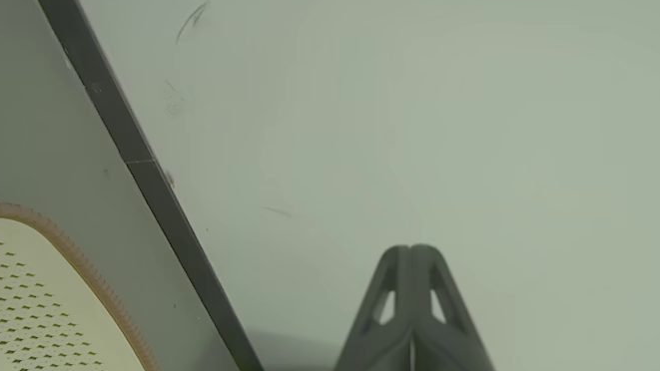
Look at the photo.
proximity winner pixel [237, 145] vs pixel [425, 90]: Pixel [425, 90]
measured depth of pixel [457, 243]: 61 centimetres
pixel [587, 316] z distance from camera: 62 centimetres
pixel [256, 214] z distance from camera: 68 centimetres
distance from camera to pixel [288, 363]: 84 centimetres
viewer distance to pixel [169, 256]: 74 centimetres
